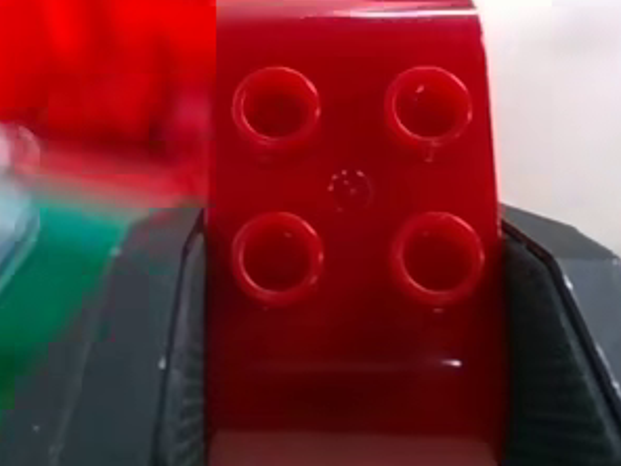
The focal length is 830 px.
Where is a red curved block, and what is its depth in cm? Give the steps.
Position in the image: (355, 248)
Edge pixels: (208, 243), (498, 243)
Apparent size = 498 - 208 = 290 px
Physical size ≈ 2.9 cm
Distance = focal length × physical size / apparent size = 830 × 2.9 / 290 = 8.3 cm
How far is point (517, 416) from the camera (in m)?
0.077
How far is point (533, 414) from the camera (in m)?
0.073
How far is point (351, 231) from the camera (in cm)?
8.3
